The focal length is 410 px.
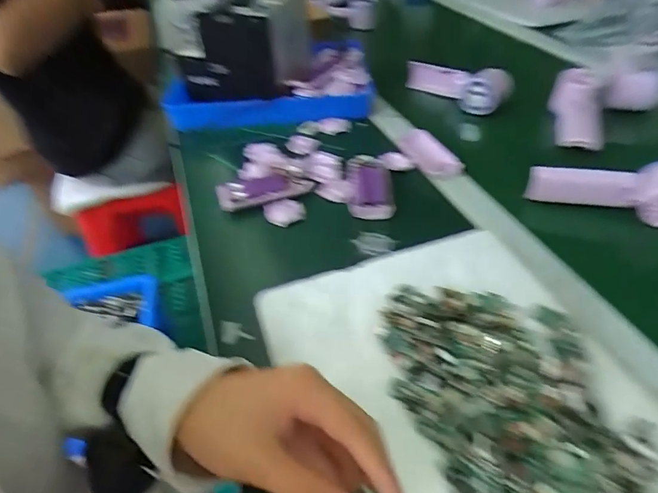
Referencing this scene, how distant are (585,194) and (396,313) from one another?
11.05 inches

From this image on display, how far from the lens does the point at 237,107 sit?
605mm

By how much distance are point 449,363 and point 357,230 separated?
192 mm

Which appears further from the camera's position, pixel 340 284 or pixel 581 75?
pixel 581 75

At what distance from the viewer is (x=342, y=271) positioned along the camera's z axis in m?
0.395

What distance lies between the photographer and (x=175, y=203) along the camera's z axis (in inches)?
40.76

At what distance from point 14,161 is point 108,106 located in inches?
18.29

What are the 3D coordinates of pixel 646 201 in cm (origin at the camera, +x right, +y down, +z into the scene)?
(33.1, -4.7, 43.2)

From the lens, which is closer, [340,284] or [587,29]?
[340,284]

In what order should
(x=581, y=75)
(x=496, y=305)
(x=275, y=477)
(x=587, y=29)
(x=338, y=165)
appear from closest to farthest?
(x=275, y=477) → (x=496, y=305) → (x=338, y=165) → (x=581, y=75) → (x=587, y=29)

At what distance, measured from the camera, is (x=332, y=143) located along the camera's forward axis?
0.587m

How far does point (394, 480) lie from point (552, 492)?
9.1 centimetres

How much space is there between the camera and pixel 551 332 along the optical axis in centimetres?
33.1

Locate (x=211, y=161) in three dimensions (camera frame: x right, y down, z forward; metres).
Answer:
(-0.163, -0.118, 0.573)

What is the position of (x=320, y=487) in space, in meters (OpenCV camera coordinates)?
(-0.005, 0.128, 0.221)

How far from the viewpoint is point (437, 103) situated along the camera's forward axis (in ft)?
2.337

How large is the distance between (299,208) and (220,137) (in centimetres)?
23.4

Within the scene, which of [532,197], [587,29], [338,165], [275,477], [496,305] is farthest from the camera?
[587,29]

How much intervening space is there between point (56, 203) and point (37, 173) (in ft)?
0.556

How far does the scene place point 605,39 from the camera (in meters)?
0.767

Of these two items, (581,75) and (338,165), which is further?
(581,75)

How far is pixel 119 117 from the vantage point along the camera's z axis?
0.824 m

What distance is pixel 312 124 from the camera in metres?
0.609
